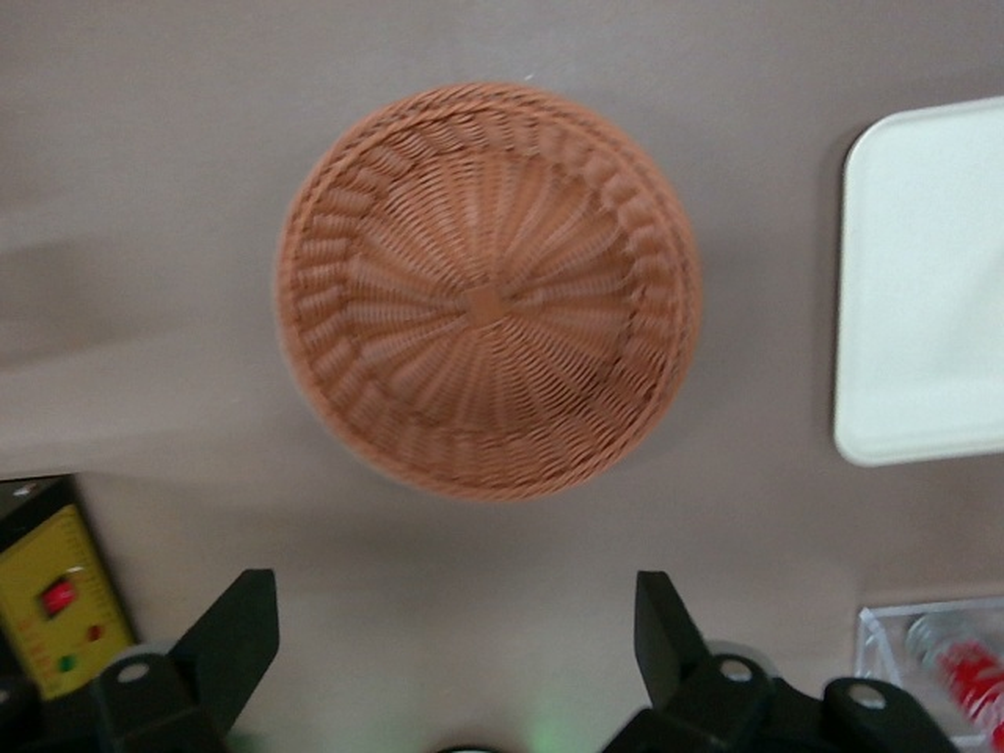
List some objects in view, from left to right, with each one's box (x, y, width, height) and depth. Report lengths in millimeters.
yellow black control box: [0, 477, 135, 223]; 507 mm
round wicker basket: [278, 85, 423, 415]; 452 mm
white plastic tray: [835, 97, 169, 369]; 475 mm
clear plastic container: [853, 598, 151, 155]; 555 mm
red labeled bottle: [907, 613, 97, 140]; 518 mm

